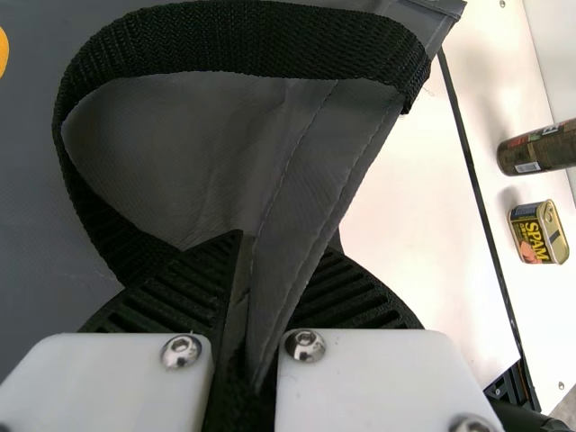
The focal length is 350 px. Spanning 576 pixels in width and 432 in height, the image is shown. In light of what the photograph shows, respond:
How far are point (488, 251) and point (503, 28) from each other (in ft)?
1.360

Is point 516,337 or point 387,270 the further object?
point 516,337

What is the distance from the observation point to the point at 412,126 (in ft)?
1.545

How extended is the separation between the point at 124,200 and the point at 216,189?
0.183 feet

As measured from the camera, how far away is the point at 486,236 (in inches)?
20.67

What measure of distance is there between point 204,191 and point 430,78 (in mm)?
422

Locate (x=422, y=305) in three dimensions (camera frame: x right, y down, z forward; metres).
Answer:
(0.169, 0.120, 0.440)

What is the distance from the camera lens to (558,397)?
0.582m

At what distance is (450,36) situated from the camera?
54.4 centimetres

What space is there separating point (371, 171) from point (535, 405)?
18.69 inches

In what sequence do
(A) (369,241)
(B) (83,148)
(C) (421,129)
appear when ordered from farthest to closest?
(C) (421,129)
(A) (369,241)
(B) (83,148)

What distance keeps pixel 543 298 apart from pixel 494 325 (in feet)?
0.495

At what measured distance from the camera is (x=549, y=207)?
0.530 metres

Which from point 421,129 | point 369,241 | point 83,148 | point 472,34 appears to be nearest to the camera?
point 83,148

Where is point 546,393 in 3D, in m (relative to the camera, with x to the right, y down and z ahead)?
(0.421, 0.298, 0.567)

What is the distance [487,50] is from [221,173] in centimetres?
58.1

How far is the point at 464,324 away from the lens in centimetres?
47.8

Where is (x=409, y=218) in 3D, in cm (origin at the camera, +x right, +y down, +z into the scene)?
(15.5, 1.0, 44.5)

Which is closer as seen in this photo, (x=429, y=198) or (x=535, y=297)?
(x=429, y=198)

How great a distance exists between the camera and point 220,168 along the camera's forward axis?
0.756ft

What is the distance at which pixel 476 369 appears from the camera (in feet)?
1.582

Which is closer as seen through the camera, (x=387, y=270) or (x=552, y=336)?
(x=387, y=270)

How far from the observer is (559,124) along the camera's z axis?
485 mm
